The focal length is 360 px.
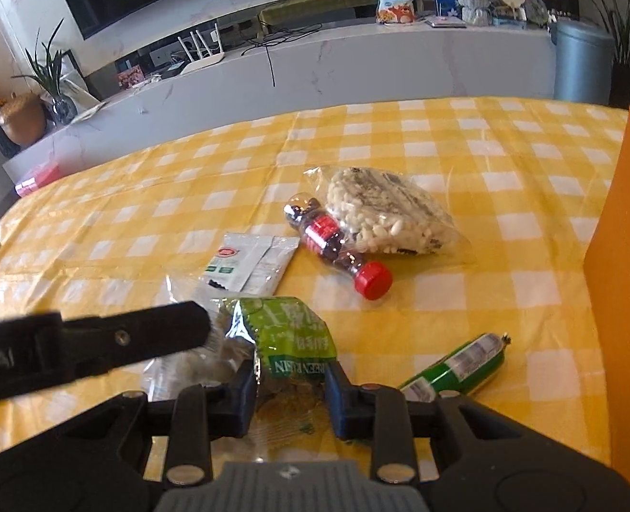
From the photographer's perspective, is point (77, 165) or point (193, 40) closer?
point (193, 40)

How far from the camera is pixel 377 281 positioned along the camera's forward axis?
19.8 centimetres

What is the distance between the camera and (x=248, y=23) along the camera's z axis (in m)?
1.366

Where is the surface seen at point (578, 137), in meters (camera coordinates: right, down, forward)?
(0.286, -0.134, 0.296)

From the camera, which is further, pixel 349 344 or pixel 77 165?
pixel 77 165

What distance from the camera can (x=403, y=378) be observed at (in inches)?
6.86

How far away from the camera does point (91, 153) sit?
1645 mm

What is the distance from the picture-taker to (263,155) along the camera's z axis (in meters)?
0.366

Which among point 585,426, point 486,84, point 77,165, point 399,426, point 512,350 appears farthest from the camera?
point 77,165

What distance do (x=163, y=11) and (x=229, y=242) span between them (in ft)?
5.587

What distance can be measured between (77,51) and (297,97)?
1.328 metres

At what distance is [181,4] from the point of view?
1300 millimetres

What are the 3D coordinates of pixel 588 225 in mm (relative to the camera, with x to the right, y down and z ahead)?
(207, -28, 214)

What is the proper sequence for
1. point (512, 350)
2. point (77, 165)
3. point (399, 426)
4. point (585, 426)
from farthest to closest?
point (77, 165) → point (512, 350) → point (585, 426) → point (399, 426)

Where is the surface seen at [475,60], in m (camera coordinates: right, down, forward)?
(0.635, -0.773, 1.157)

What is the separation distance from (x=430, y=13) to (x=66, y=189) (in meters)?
1.521

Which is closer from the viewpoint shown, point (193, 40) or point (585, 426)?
point (585, 426)

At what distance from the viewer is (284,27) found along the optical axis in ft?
4.622

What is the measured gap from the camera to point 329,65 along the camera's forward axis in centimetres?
127.8

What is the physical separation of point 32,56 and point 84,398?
2.250 metres

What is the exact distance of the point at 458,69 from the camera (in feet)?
3.941

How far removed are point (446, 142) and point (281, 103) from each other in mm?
1236

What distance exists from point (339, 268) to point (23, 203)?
2.211ft
